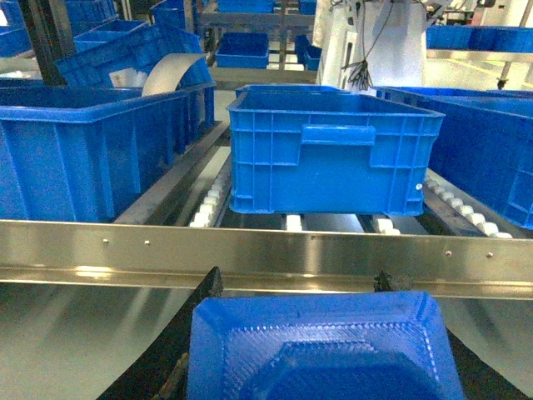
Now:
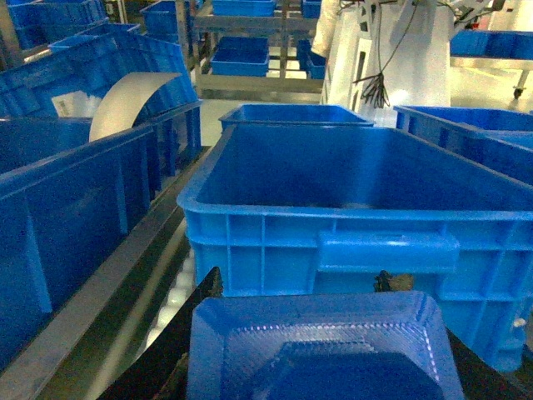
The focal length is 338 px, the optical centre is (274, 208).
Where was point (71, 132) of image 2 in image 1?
[127, 95]
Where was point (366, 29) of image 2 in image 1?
[352, 23]
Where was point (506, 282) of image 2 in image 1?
[406, 157]
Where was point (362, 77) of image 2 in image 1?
[349, 64]
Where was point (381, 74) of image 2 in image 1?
[365, 61]
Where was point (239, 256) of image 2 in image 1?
[259, 139]
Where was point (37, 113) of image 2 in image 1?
[99, 85]
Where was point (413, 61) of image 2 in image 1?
[392, 50]
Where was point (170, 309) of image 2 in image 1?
[210, 198]
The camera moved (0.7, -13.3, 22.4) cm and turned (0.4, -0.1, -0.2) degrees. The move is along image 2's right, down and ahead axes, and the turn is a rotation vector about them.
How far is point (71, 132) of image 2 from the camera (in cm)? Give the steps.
Same point in image 1: (127, 95)
Lens distortion: small
With the camera's turn undone = (127, 95) rotated by (-0.4, 0.1, 0.2) degrees = (128, 97)
Disparity in x = 128 - 71 = 57 px
Pixels from centre = 128 - 274 = -146 px
Depth = (focal length * move right - pixels from centre * move ahead) / disparity = (338 * 0.7 - (-146) * 22.4) / 57 = (236.6 - (-3270.4)) / 57 = 3507 / 57 = 61.5 cm
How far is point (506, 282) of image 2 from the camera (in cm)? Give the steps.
Same point in image 1: (406, 157)
Lens distortion: small
With the camera's turn undone = (406, 157) rotated by (-0.4, 0.1, 0.2) degrees = (407, 160)
Disparity in y = 160 - 282 = -122 px
Pixels from centre = 160 - 208 = -48 px
Depth = (focal length * move down - pixels from centre * move ahead) / disparity = (338 * (-13.3) - (-48) * 22.4) / (-122) = (-4495.4 - (-1075.2)) / (-122) = -3420.2 / (-122) = 28.0 cm
